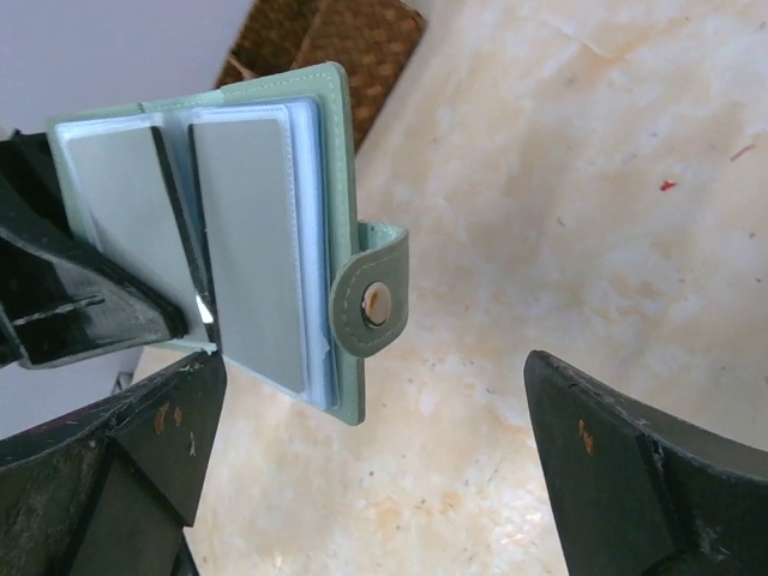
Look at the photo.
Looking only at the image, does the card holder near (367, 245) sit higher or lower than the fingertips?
higher

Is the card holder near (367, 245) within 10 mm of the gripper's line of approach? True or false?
false

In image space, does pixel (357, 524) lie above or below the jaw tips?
below

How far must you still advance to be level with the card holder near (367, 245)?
0.023 m

